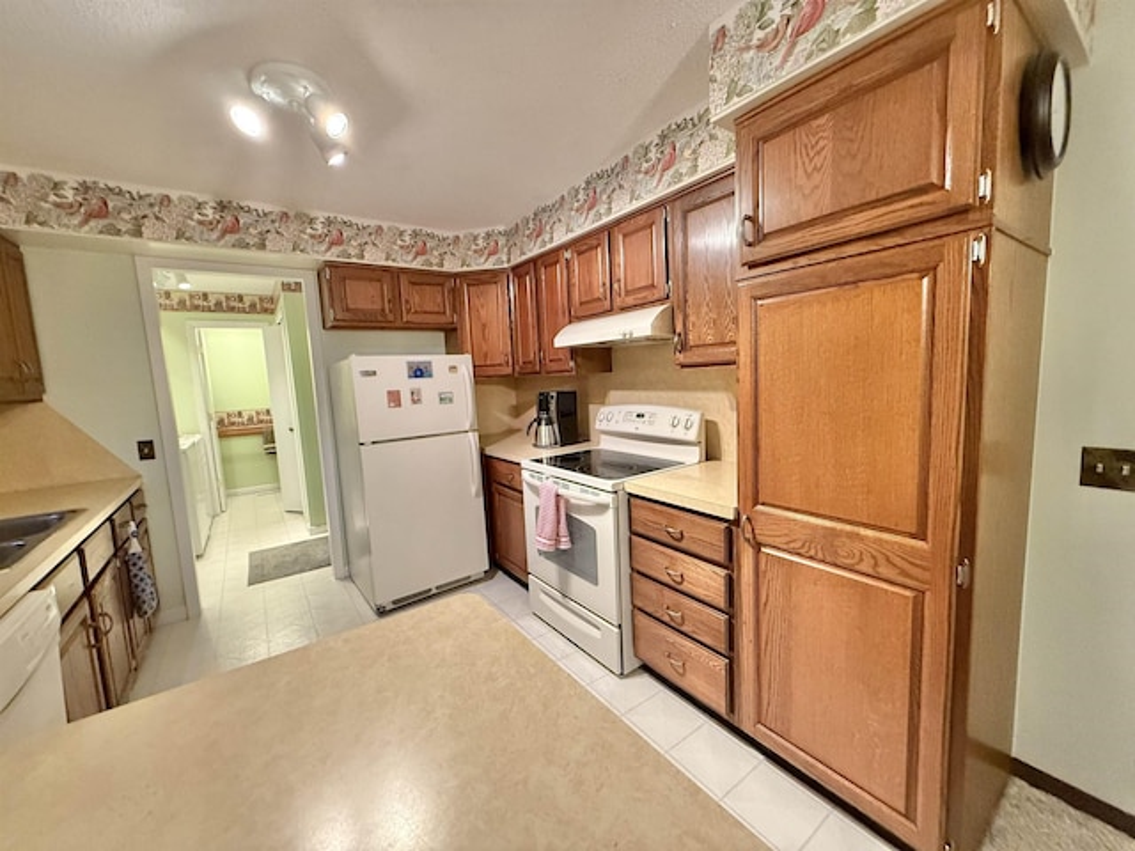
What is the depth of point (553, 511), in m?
2.279
